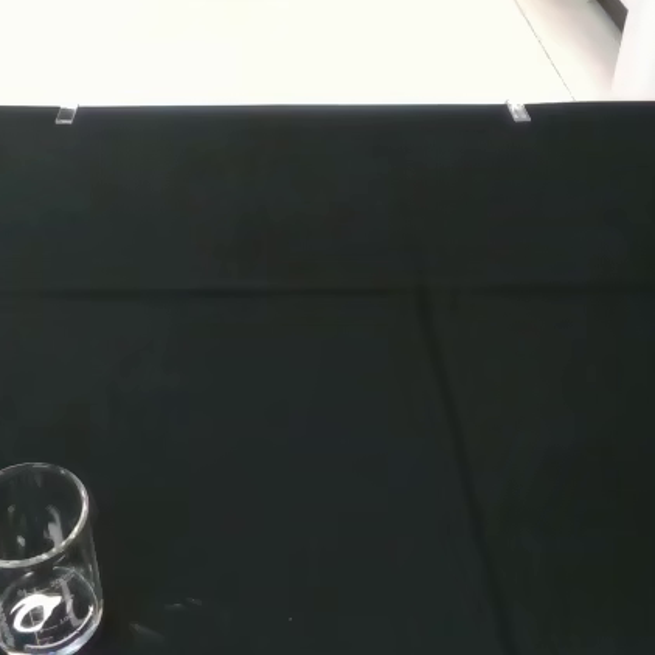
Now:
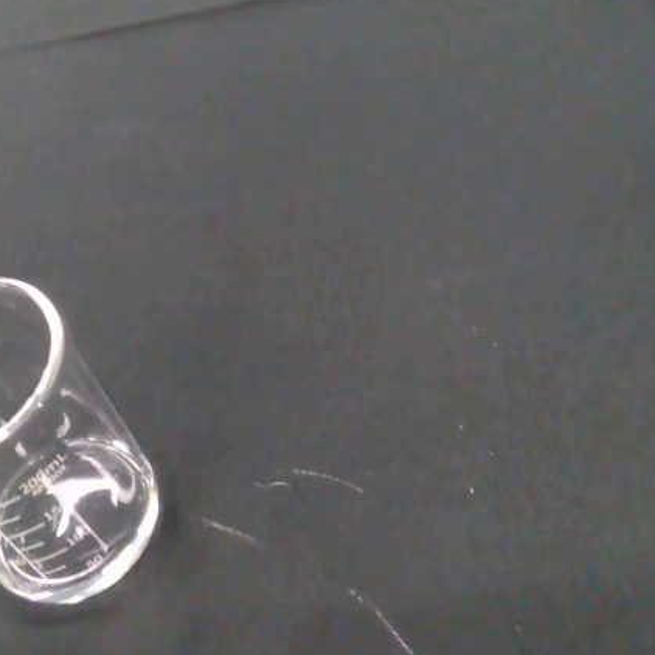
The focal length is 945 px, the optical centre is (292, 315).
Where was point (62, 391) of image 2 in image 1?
[82, 531]
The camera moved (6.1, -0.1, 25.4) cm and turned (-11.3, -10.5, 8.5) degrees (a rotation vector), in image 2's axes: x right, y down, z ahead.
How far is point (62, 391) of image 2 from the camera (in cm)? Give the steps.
Same point in image 1: (82, 531)
Lens distortion: small
Corrected for the turn = (82, 531) rotated by (11.3, 10.5, -8.5) degrees = (281, 353)
Parallax in x = 281 - 62 = 219 px
Pixels from centre = 281 - 292 = -11 px
Depth = (focal length × move right - pixels from centre × move ahead) / parallax = (945 × 6.1 - (-11) × 25.4) / 219 = (5764.5 - (-279.4)) / 219 = 6043.9 / 219 = 27.6 cm
